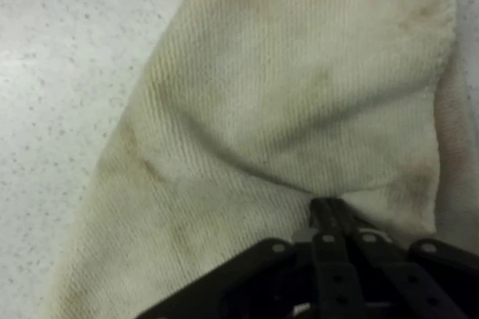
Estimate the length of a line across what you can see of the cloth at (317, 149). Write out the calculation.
True size ≈ 17.3 cm
Endpoints: (89, 185), (472, 125)
Size in pixels = √((472 - 89)² + (185 - 125)²) = 388 px
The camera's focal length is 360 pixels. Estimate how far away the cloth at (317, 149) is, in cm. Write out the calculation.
Distance from the camera = focal length × true size / size in pixels = 360 × 17.3 / 388 = 16.1 cm
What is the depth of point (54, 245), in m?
0.181
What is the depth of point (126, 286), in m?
0.165
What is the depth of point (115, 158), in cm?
16.0
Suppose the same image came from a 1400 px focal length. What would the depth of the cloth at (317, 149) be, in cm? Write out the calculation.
Distance from the camera = focal length × true size / size in pixels = 1400 × 17.3 / 388 = 62.4 cm
